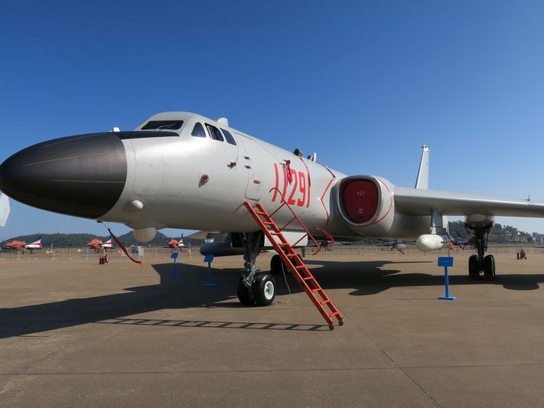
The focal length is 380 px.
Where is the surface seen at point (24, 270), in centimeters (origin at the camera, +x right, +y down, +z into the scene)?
(-1205, 324, 1878)

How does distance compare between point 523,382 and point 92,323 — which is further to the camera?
point 92,323

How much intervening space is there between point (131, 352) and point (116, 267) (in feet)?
58.0

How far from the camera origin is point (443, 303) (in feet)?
25.2

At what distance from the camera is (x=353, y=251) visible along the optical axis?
45.2 m

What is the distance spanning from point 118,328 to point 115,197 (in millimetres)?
2305

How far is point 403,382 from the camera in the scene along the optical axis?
11.0 feet

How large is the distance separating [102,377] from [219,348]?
138cm

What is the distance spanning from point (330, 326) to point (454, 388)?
2.37 m

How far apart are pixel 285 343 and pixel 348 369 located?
1.21m

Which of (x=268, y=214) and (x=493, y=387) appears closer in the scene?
(x=493, y=387)

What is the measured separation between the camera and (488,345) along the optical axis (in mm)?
4490

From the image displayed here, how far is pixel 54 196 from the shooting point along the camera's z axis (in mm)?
4364

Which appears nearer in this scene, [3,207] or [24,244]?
[3,207]

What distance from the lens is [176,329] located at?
5711 millimetres

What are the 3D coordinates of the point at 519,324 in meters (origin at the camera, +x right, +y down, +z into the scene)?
(3.74, 1.81, 5.64)

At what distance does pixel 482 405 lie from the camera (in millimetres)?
2836

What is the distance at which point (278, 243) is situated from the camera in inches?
274

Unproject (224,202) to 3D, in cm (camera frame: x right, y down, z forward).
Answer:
(-77, -2, 623)

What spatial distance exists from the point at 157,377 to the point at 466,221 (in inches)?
466

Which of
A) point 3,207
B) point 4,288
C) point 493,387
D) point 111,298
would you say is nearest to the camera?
point 493,387

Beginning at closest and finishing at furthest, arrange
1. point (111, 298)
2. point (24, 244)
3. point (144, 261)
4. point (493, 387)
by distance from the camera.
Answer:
point (493, 387) < point (111, 298) < point (144, 261) < point (24, 244)

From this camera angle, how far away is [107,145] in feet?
15.6
